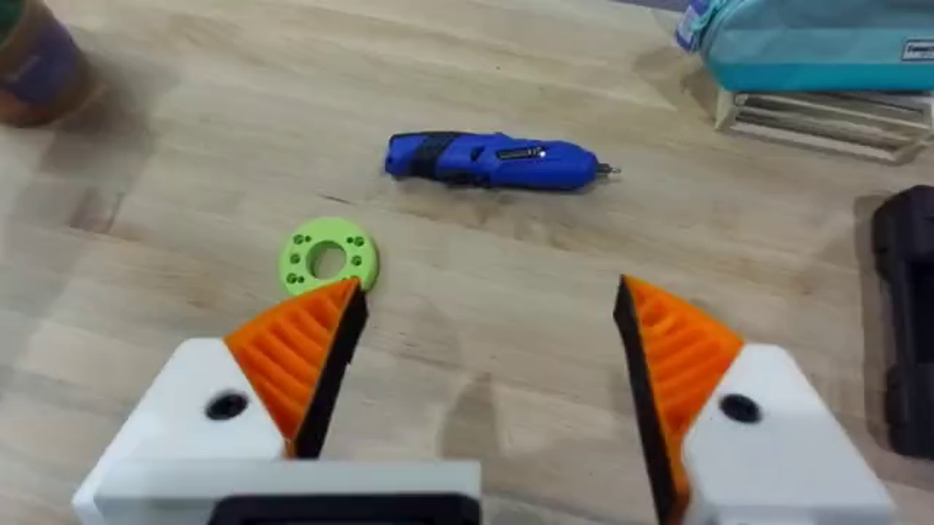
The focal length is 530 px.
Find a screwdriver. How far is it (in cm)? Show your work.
Pixel: (453, 158)
Endpoints: (387, 155), (612, 166)
Size in the image = √((612 - 387)² + (166 - 155)²) = 225 px
Actual size ≈ 22.1 cm
Distance from the camera = focal length · actual size / size in the image = 530 · 22.1 / 225 = 52.1 cm
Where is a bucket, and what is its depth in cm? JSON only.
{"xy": [47, 82], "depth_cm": 54.1}
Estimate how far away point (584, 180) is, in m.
0.502
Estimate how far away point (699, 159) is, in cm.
54.6
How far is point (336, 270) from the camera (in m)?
0.510
